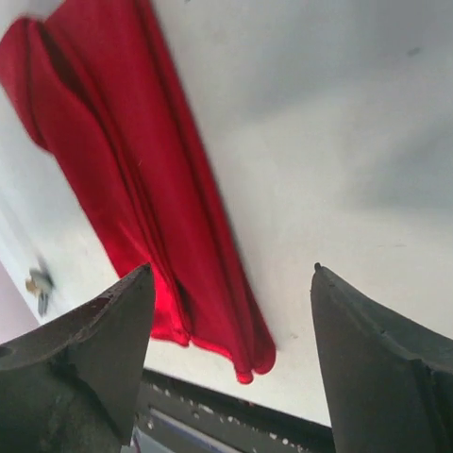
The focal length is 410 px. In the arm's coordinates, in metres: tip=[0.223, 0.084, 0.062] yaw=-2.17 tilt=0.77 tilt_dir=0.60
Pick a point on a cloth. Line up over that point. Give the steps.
Cloth: at (81, 63)
Going straight down, the gripper lands at: (314, 211)
Gap right in the image ≈ -0.157 m
Gap up in the image ≈ 0.040 m
Image right, in the arm's axes = (cos(yaw), sin(yaw)) = (cos(-2.17), sin(-2.17)) = (-0.564, -0.826)
Image up, in the arm's axes = (-sin(yaw), cos(yaw)) = (0.826, -0.564)
Move = gap right × image right + gap up × image up = -0.157 × (-0.564, -0.826) + 0.040 × (0.826, -0.564) = (0.122, 0.107) m
Goal = tip + move = (0.223, 0.084) + (0.122, 0.107) = (0.345, 0.191) m
Distance to move = √(0.122² + 0.107²) = 0.162 m
Lined up before the move (within 0.02 m)? 0.162 ≥ 0.02, so no
